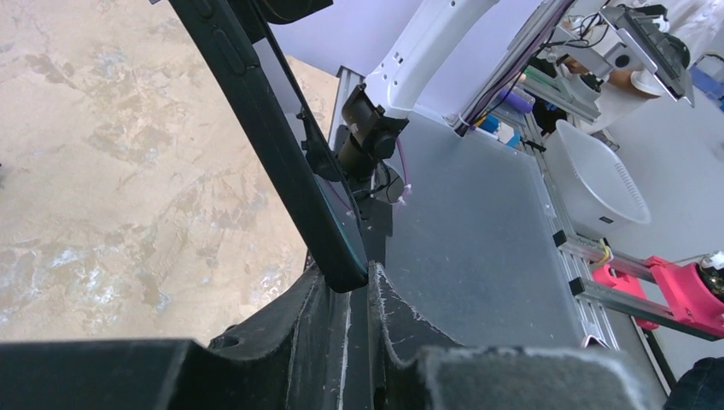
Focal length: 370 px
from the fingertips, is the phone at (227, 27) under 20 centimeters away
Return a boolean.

True

